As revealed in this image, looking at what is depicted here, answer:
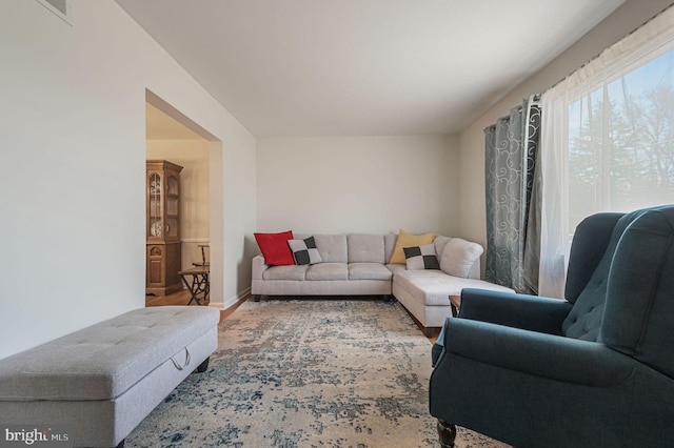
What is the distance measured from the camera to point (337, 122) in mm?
3943

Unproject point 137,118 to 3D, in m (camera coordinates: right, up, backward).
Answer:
(-1.46, 0.77, -2.02)

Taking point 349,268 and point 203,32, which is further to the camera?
point 349,268

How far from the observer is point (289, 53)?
7.49 ft

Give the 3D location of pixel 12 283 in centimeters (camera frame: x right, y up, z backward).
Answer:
(-148, -27, -126)

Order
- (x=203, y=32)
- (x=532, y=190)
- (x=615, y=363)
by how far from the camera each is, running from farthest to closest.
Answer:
(x=532, y=190) > (x=203, y=32) > (x=615, y=363)

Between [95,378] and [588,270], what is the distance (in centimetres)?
227

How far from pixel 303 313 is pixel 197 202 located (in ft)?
9.01

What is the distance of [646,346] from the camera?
832 mm

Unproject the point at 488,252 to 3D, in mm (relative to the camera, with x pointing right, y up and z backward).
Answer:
(1800, -345, -3295)

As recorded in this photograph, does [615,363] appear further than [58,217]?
No

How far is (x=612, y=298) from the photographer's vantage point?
0.91 meters

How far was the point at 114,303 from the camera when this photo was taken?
181cm

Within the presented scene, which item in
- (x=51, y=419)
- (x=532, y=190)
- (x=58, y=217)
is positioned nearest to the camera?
(x=51, y=419)

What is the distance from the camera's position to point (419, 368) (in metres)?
1.97

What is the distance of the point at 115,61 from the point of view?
1.83 m

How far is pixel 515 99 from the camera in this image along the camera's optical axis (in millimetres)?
2912

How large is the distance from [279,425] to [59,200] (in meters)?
1.65

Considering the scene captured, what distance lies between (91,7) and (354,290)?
3456 millimetres

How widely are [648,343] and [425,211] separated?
3.82 meters

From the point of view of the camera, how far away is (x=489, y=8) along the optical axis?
70.9 inches

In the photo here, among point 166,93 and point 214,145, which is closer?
point 166,93

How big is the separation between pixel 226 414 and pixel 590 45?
11.2ft
